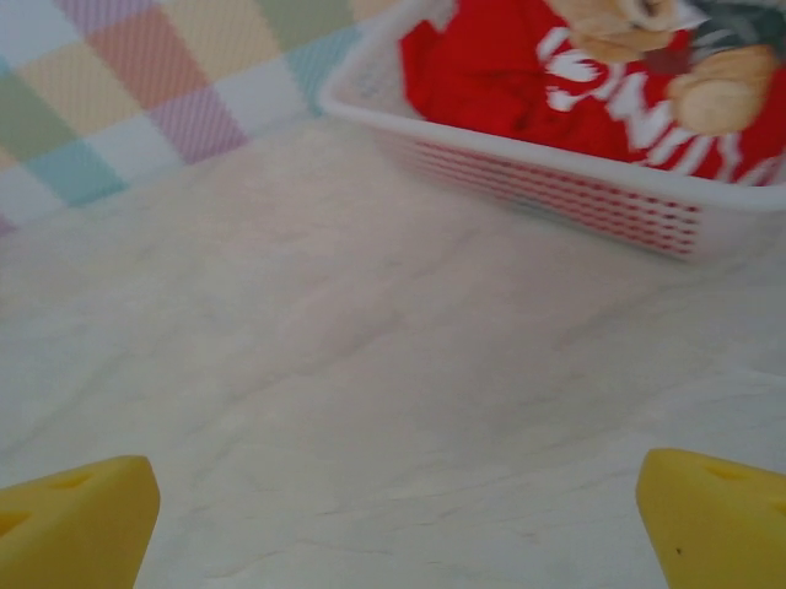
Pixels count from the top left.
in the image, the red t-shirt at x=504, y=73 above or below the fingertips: above
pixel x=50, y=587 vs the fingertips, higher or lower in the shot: lower
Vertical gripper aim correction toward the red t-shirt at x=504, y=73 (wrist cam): up
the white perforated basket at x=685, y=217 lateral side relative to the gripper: right
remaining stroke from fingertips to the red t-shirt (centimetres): 33.2
